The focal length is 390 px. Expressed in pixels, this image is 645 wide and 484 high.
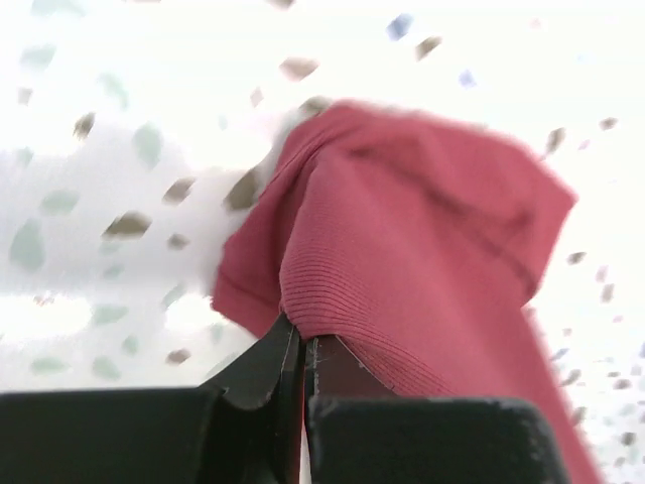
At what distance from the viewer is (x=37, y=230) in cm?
17.4

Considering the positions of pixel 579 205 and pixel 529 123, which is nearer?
pixel 529 123

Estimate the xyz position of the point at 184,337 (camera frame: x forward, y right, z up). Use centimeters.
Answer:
(20.8, -7.7, -4.9)

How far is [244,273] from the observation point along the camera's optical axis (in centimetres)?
20.3

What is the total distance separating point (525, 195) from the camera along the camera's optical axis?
0.863 ft

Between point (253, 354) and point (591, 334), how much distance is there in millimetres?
362

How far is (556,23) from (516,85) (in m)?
0.053

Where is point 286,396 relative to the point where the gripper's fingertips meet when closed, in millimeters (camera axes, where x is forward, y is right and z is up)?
(-79, 1, -2)

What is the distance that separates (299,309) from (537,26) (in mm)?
262

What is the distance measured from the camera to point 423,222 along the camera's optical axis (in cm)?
22.8

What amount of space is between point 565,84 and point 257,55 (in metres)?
0.222

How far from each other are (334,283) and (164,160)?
4.58 inches

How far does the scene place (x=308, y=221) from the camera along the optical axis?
5.68 inches

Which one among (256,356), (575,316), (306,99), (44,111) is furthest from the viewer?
(575,316)

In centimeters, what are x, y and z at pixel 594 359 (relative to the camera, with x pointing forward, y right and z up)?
(35.6, 24.3, -10.5)

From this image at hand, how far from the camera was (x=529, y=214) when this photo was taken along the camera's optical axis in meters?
0.266

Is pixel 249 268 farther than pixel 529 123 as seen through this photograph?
No

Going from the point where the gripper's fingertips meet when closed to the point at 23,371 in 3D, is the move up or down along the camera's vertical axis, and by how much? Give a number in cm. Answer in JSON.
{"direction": "down", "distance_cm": 3.5}

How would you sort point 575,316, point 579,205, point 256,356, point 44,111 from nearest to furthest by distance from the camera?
1. point 256,356
2. point 44,111
3. point 579,205
4. point 575,316

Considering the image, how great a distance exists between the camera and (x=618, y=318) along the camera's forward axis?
1.174 ft

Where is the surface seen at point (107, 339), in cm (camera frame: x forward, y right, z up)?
(19.4, -11.0, -4.7)

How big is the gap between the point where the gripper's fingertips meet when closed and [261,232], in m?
0.064

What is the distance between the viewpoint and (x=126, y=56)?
0.572ft

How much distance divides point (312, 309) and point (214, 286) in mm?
108

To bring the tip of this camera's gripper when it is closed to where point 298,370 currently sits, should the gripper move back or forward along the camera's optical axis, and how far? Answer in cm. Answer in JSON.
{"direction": "back", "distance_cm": 6.2}

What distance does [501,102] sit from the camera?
25.9 centimetres
